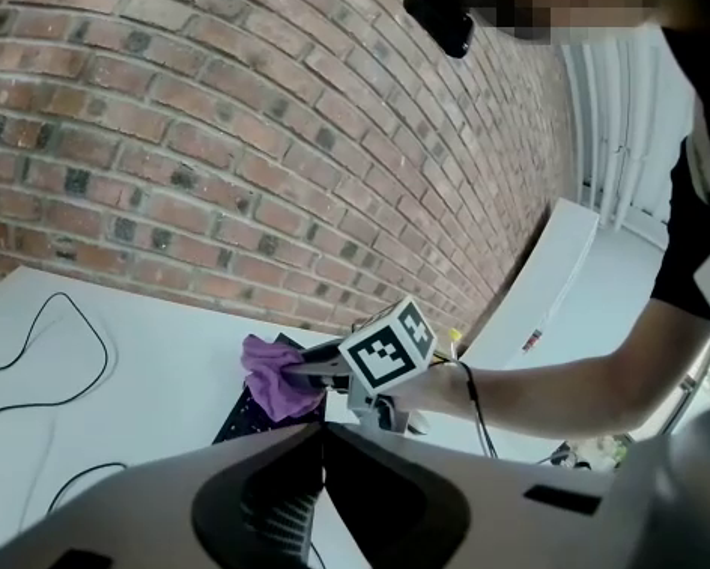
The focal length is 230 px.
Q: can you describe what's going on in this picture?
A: someone is using a hand-held gripper to hold a purple cloth over a black keyboard on a white table. there's a brick wall beside the table and some black cables lying on it. the jaws of another gripper show at the bottom of the view.
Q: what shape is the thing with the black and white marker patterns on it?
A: it's shaped like a cube.
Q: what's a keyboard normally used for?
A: it's used for typing on a computer.
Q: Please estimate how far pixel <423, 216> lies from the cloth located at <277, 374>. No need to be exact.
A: 23 inches
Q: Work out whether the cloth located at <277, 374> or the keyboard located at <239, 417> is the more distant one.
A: the cloth
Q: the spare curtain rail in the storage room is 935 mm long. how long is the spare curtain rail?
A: 935 mm
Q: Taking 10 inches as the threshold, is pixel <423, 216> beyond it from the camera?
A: yep
